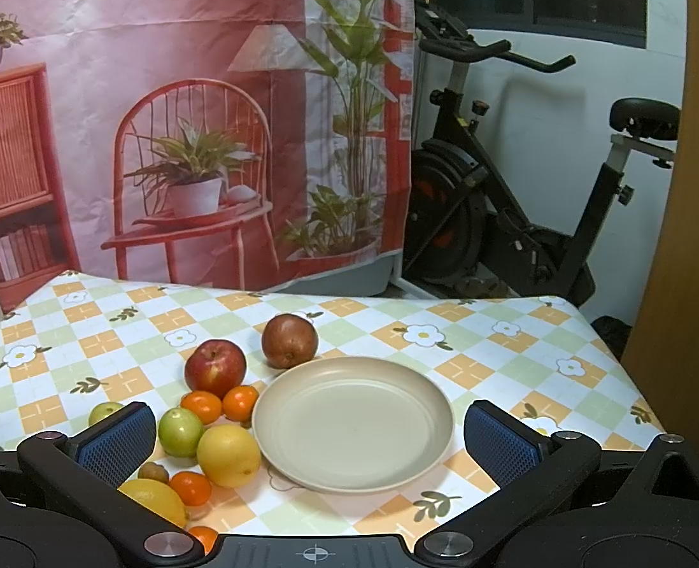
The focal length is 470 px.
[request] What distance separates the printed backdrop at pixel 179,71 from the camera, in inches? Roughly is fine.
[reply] About 37 inches.
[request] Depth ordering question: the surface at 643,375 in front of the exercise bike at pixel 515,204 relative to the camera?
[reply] Yes.
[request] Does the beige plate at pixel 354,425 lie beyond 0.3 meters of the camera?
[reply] Yes.
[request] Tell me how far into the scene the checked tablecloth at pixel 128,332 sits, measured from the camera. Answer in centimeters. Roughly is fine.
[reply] About 61 centimeters.
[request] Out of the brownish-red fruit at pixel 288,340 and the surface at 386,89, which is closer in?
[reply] The brownish-red fruit at pixel 288,340.
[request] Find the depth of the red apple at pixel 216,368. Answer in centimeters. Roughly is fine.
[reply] About 47 centimeters.
